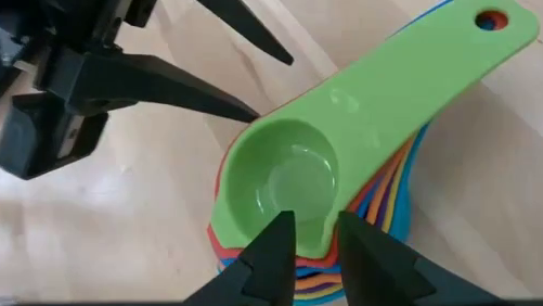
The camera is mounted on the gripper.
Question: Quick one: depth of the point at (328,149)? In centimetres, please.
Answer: 12.7 cm

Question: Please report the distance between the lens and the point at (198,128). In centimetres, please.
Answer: 26.4 cm

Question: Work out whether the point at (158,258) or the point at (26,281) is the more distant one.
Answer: the point at (26,281)

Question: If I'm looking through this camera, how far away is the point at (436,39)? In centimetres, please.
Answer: 11.9 cm

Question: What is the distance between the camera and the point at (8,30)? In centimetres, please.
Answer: 14.4 cm

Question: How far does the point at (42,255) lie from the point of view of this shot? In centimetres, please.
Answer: 33.6 cm

